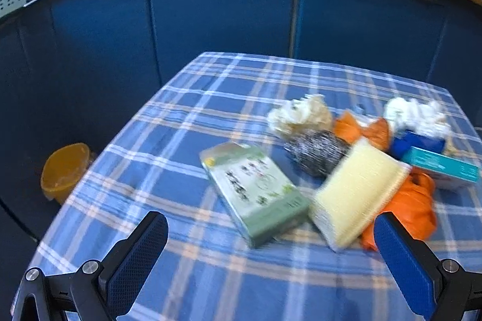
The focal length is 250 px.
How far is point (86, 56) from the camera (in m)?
0.557
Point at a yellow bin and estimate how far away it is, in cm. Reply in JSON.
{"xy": [65, 170], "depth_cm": 65.8}
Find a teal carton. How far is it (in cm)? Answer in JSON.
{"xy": [440, 166], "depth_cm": 20.0}
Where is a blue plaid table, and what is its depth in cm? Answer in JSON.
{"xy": [239, 287], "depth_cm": 15.7}
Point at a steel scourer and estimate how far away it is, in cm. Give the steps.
Position in the image: (317, 151)
Edges: (299, 167), (330, 131)
Apparent span = sqrt((330 - 299)^2 + (167 - 131)^2) = 48 px
Real span ≈ 4.5 cm
Distance = focal length * real span / apparent span = 250 * 4.5 / 48 = 23.4 cm
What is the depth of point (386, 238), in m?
0.094
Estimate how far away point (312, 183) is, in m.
0.240
